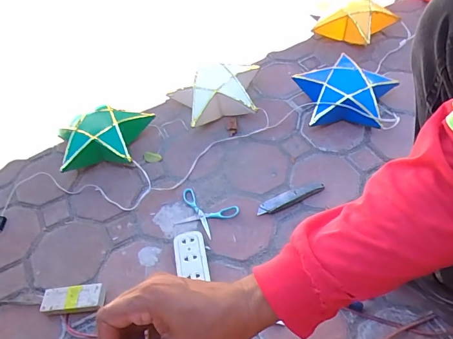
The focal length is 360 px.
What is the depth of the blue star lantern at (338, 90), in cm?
91.0
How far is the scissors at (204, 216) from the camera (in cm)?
78.0
